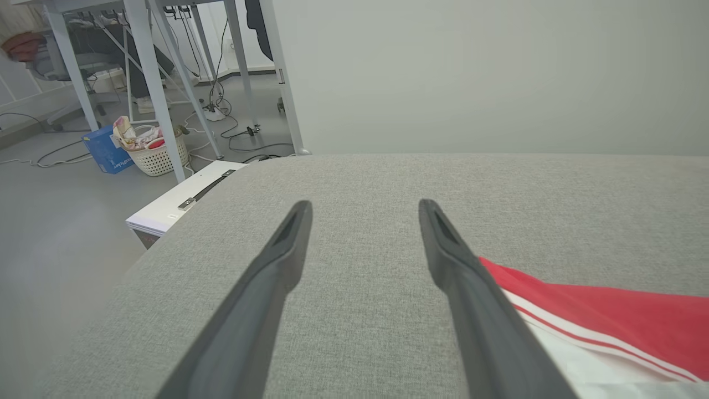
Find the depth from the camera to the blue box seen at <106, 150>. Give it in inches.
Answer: 51.3 inches
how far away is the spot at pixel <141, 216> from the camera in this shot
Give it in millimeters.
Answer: 707 millimeters
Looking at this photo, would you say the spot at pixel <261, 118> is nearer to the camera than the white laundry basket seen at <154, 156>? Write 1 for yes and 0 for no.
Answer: 0
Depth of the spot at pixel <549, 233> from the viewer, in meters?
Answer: 0.260 meters
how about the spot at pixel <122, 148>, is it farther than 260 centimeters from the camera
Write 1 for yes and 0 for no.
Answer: 0
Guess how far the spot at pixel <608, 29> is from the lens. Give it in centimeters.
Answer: 46.0 centimeters
